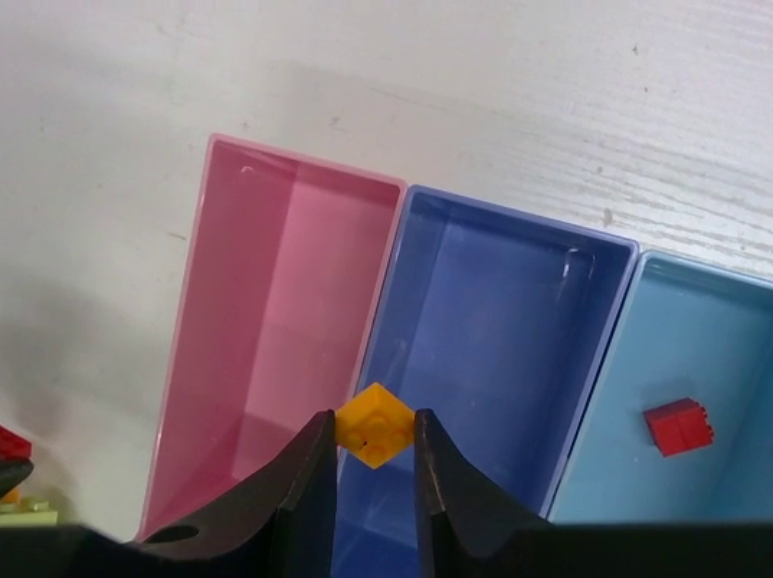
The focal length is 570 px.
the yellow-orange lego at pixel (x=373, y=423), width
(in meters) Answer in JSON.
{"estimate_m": 0.018}
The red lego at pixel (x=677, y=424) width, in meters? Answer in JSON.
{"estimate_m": 0.022}
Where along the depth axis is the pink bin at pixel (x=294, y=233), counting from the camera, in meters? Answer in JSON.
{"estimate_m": 0.267}
